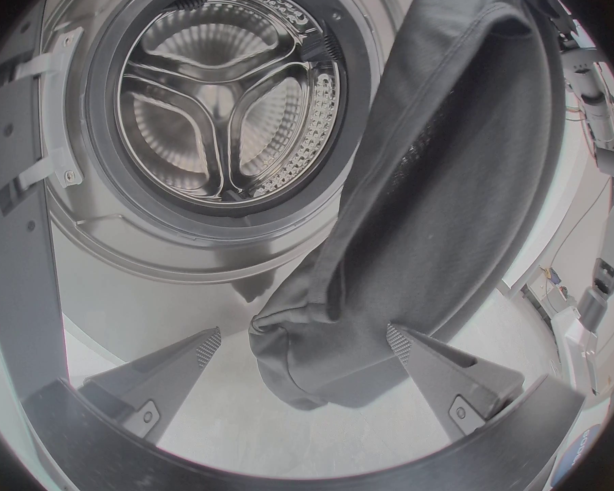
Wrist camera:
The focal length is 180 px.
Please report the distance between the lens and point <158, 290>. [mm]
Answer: 179 millimeters
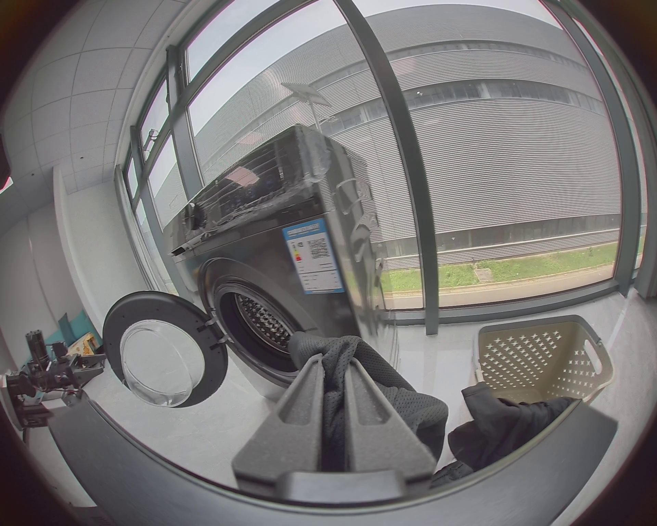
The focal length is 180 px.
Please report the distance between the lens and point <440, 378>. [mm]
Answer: 572 millimeters
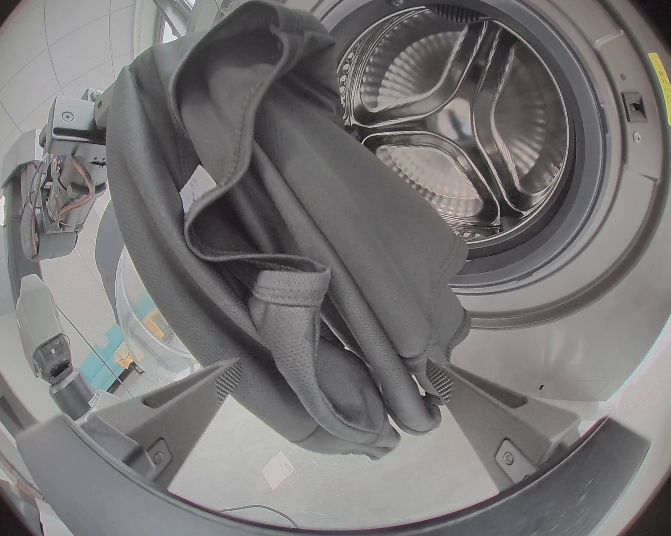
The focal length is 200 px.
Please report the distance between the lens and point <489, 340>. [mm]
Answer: 232 millimeters
